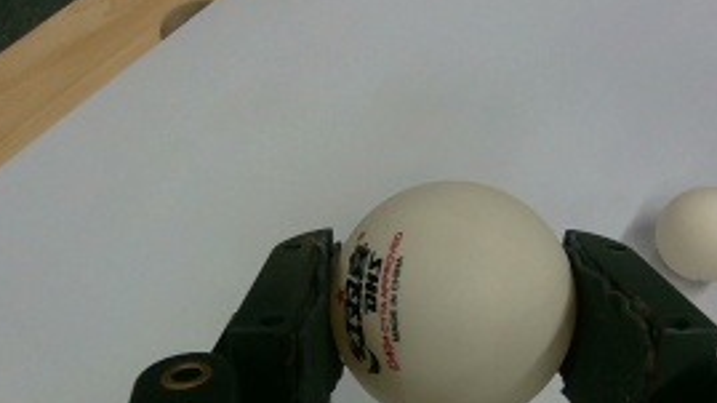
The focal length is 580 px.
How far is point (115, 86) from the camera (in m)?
0.314
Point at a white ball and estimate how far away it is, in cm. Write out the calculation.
Position in the image: (710, 225)
Endpoints: (709, 188), (709, 278)
Apparent size = 278 - 188 = 90 px
Real size ≈ 3.7 cm
Depth = focal length · real size / apparent size = 580 · 3.7 / 90 = 23.8 cm
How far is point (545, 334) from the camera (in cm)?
7.5
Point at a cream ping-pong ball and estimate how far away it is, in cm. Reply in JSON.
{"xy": [451, 284], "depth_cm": 7.1}
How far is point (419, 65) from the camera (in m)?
0.317
